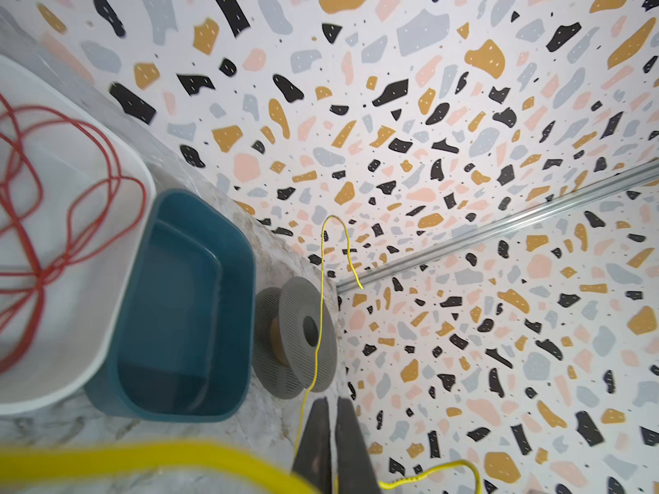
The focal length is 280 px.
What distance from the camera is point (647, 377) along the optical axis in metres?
0.534

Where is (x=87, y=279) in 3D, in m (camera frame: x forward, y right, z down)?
(0.275, -0.235, 0.030)

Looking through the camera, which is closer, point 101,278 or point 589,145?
point 101,278

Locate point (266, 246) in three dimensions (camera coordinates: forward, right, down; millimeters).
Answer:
(594, -133, 1)

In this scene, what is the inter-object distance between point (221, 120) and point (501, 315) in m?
0.740

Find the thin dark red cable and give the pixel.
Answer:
[38, 274]

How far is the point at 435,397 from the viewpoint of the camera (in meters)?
0.676

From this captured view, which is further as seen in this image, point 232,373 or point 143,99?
point 143,99

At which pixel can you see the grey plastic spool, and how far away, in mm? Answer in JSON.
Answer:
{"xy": [288, 299], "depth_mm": 478}

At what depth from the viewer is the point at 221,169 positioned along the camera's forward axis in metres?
0.522

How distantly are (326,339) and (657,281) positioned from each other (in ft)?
2.383

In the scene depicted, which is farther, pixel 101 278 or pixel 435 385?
pixel 435 385

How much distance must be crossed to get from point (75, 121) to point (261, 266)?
334mm

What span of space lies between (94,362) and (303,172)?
420mm

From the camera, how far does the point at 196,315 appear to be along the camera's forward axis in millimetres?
380

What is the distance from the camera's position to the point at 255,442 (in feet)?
1.299

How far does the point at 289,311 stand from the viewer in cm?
47.0

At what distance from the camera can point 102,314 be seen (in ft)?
0.797

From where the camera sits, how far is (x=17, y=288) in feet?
0.779
